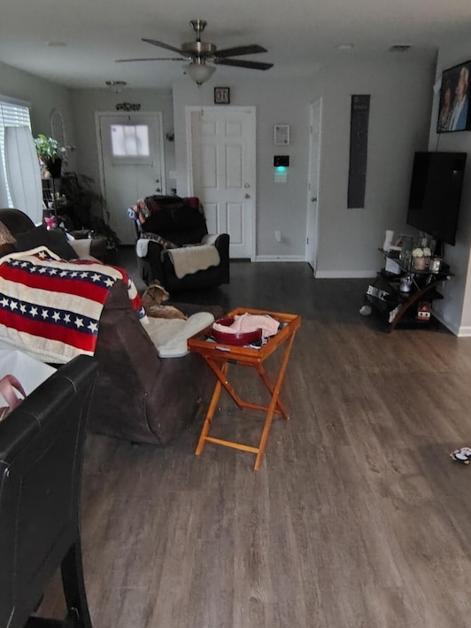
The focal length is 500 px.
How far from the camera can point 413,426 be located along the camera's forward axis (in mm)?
2821

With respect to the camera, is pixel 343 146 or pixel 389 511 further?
pixel 343 146

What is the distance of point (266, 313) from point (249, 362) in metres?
0.51

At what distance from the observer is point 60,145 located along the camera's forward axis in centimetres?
680

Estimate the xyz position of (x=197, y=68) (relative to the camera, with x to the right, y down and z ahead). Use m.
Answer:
(-0.28, -1.82, 3.71)

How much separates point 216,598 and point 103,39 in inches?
160

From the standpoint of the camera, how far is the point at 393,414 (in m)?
2.95

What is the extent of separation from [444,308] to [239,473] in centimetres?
288

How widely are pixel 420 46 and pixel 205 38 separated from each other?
1972mm

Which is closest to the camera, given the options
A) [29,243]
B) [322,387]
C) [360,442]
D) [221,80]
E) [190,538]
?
[190,538]

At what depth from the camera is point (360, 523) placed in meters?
2.09

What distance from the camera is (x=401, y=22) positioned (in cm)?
362

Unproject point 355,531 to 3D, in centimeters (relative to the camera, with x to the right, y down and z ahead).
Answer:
(49, 88, 205)

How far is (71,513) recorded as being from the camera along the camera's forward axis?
132cm

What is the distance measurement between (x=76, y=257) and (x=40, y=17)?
1792mm

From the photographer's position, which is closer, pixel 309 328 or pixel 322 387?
pixel 322 387

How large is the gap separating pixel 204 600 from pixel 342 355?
7.67 feet

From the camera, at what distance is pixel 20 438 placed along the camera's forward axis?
2.99 feet

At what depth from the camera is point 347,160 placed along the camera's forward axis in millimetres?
5610

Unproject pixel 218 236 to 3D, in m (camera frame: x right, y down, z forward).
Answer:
(-0.19, -0.87, 5.61)

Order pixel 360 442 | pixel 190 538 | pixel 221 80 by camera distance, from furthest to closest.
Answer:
pixel 221 80
pixel 360 442
pixel 190 538

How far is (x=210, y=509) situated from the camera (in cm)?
218

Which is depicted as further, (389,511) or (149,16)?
(149,16)
